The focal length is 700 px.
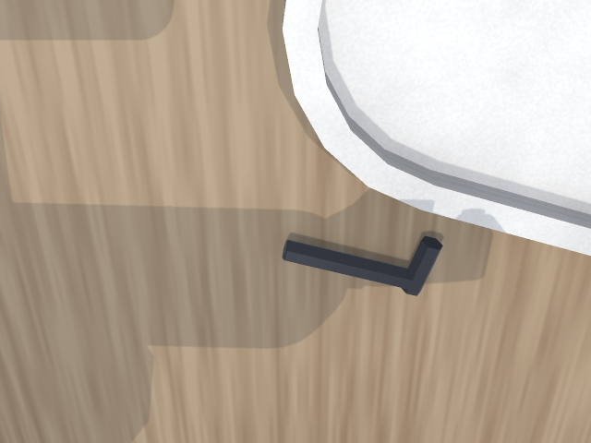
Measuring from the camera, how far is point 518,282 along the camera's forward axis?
0.634 feet

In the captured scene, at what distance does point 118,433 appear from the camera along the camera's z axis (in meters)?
0.227

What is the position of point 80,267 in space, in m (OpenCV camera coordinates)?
(-0.059, 0.013, 0.191)

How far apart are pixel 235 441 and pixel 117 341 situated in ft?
0.179

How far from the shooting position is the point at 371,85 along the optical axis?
157 mm

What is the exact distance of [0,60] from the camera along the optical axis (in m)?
0.159

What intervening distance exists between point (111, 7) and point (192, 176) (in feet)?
0.147

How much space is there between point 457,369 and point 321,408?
44 millimetres

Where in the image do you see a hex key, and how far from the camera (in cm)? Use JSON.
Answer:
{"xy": [369, 267], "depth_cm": 18.5}

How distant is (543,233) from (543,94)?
0.110 feet

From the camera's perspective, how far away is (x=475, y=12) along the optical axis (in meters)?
0.148

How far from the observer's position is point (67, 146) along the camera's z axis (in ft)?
0.561

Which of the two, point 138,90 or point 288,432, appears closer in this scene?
point 138,90

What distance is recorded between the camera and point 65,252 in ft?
0.617

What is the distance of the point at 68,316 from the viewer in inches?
7.89

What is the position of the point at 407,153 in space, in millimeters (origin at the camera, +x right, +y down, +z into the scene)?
(27, -16, 167)
